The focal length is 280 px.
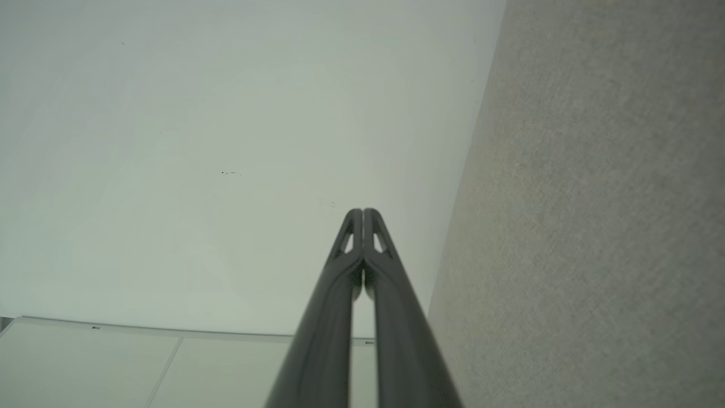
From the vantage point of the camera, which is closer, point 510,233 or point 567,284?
point 567,284

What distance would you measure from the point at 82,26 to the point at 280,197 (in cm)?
43.3

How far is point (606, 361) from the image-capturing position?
0.15 metres

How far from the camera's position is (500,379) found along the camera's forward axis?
25.9cm

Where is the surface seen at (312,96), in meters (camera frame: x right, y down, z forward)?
(-0.083, -0.181, 0.478)

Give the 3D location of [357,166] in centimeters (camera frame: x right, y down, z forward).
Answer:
(-0.8, -6.6, 53.4)

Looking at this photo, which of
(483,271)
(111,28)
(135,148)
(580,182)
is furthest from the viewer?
(135,148)

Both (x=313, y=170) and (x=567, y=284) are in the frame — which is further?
(x=313, y=170)

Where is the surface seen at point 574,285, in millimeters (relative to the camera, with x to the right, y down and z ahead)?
(135, 53, 171)

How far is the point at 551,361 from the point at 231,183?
56.0cm

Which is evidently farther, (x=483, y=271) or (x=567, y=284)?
(x=483, y=271)

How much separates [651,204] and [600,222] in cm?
3.0

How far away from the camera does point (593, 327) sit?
0.16 m

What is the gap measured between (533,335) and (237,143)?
0.52 m

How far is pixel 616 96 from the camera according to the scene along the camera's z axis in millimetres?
141

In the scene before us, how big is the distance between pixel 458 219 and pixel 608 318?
24.7 centimetres

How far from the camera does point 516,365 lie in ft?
0.76

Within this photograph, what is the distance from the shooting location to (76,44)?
0.44m

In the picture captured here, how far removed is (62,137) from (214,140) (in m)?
0.31

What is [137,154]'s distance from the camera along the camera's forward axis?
1.728 feet

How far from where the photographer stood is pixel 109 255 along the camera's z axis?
0.64 m

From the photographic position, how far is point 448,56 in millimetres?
456

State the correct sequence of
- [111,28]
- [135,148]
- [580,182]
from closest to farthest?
[580,182] → [111,28] → [135,148]
